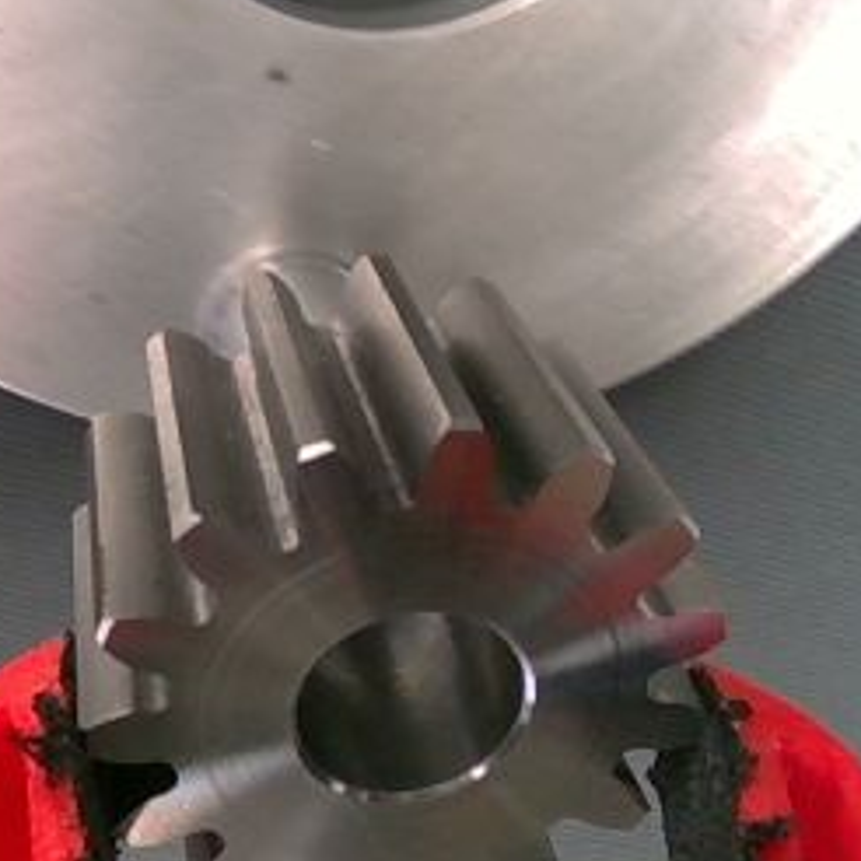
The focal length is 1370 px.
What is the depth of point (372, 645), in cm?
9.6
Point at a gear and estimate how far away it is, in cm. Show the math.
Pixel: (393, 589)
Opposite edges: (80, 694), (664, 486)
Apparent span = √((664 − 80)² + (694 − 486)²) = 620 px
Real span ≈ 3.9 cm
Depth = focal length × real span / apparent span = 1370 × 3.9 / 620 = 8.6 cm
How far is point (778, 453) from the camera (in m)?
0.161
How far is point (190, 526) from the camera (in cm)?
7.9
